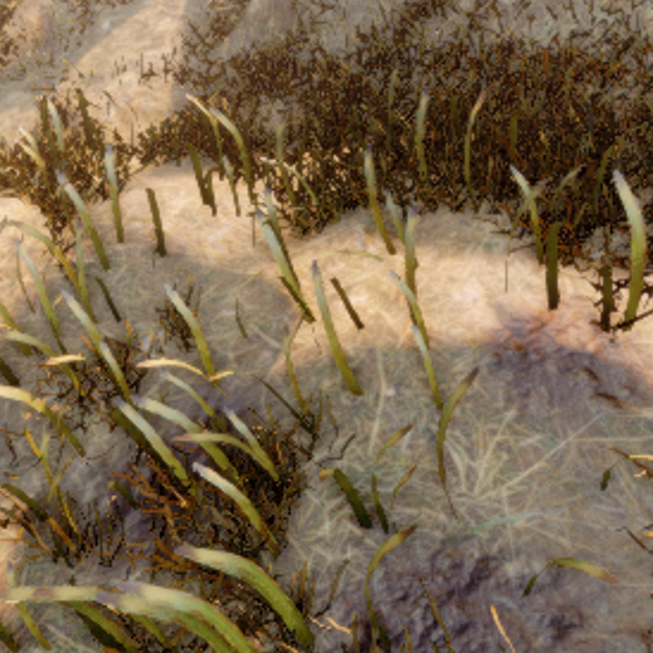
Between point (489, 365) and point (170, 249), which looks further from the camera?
point (170, 249)

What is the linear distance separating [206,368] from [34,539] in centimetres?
160

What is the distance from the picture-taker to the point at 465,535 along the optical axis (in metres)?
4.19

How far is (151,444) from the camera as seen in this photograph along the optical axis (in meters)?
4.94

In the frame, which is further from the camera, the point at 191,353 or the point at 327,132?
the point at 327,132

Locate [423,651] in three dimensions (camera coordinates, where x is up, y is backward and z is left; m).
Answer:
(-1.52, -3.83, -0.44)

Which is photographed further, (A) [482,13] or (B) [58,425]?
(A) [482,13]

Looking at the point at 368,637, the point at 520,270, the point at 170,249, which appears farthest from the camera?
the point at 170,249

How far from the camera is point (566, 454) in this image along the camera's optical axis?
4.48 metres

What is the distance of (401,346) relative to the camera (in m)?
5.29

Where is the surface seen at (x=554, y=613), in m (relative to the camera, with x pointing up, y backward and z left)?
(-1.36, -3.91, -1.08)

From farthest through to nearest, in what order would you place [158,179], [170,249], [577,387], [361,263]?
[158,179]
[170,249]
[361,263]
[577,387]

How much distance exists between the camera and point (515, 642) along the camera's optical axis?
3.81 metres

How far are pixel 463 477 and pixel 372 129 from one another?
14.0 ft

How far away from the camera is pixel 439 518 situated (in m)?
4.29

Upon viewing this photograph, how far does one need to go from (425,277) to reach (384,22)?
4.78 m

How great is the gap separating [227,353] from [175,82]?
18.7 feet

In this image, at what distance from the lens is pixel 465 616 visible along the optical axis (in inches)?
154

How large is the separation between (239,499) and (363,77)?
18.7ft

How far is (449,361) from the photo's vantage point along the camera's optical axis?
509 cm

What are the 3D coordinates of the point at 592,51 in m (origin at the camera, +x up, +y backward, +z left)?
(2.89, -7.91, -2.75)

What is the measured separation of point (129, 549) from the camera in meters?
4.90

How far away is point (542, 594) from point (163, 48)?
899cm
